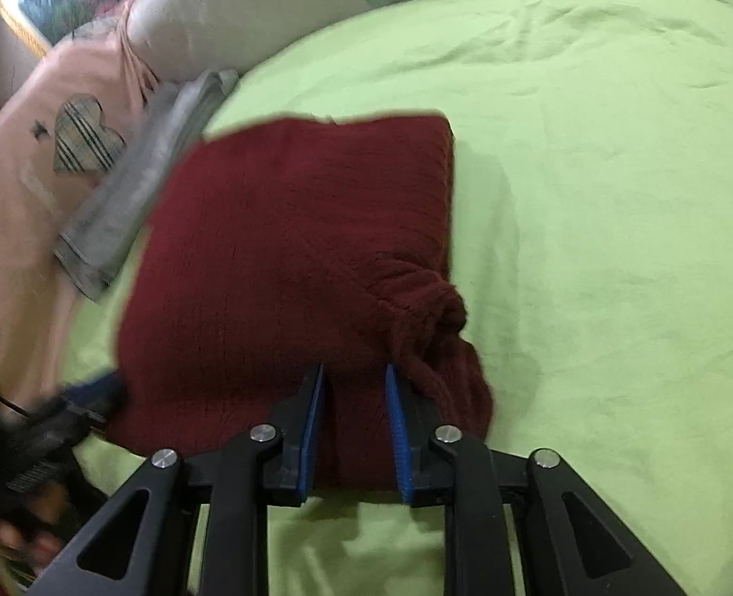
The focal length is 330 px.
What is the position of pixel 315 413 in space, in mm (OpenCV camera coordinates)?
(-15, 35, 93)

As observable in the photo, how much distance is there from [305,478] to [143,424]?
130 millimetres

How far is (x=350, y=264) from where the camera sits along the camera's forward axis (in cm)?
12.9

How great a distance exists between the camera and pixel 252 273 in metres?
0.141

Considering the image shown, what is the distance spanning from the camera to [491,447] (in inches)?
4.50

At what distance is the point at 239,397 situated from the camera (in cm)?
13.2

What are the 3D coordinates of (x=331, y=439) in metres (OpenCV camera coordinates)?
(-0.013, 0.055, 0.118)

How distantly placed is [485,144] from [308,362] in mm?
183

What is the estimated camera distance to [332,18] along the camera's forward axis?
1.287 feet

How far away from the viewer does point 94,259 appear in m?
0.387

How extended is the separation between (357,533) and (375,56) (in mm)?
432

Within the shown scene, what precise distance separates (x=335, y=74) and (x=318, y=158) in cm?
24.9

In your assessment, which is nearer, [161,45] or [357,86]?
[357,86]

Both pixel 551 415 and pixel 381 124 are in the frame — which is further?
pixel 381 124

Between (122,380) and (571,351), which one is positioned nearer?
(571,351)

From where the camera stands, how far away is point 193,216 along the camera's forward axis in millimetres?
173

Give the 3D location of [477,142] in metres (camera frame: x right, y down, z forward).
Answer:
(0.079, -0.108, 0.203)

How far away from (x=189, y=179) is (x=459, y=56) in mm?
279

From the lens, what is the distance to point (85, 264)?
0.399 meters

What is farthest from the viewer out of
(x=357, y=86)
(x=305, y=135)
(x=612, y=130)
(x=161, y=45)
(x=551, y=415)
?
(x=161, y=45)

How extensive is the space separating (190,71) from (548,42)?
68.5 centimetres

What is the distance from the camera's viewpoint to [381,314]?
119 mm

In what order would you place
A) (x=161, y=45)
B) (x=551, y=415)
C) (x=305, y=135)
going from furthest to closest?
1. (x=161, y=45)
2. (x=305, y=135)
3. (x=551, y=415)
